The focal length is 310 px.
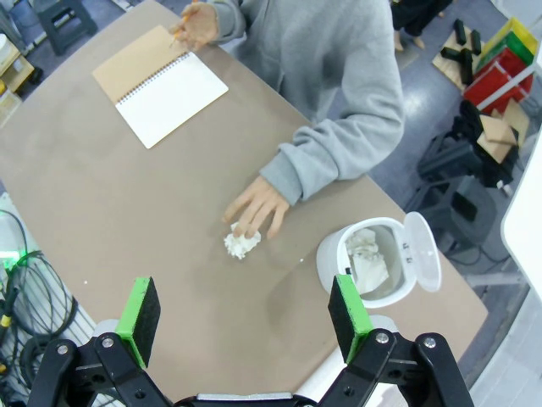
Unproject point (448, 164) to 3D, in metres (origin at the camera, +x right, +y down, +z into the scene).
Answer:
(0.902, -0.242, 1.385)

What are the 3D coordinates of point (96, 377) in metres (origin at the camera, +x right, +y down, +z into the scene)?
(-0.061, 0.058, 0.084)

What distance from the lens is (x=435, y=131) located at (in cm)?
170.9

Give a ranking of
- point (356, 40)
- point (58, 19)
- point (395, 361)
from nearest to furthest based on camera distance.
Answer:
point (395, 361) < point (356, 40) < point (58, 19)

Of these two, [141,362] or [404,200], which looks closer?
[141,362]

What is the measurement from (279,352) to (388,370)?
0.49 metres

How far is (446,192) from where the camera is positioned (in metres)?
1.23

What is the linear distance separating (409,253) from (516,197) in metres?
0.51

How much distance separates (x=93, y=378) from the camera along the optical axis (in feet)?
0.27

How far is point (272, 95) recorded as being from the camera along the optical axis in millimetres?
622

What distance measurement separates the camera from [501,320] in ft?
4.92

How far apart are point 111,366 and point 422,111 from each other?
6.709 feet

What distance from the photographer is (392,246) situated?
464 mm

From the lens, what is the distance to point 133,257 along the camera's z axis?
535mm

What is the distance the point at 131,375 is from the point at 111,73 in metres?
0.72

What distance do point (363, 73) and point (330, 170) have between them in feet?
0.64

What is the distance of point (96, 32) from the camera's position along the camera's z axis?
157.0cm

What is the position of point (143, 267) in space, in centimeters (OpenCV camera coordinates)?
(-23.8, 10.4, 53.4)

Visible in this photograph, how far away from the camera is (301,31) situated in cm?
51.8

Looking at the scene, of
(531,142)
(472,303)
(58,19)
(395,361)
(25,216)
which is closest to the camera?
(395,361)

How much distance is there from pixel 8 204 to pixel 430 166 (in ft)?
6.00

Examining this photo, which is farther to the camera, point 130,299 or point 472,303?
point 472,303

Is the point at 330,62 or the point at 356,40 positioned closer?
the point at 356,40
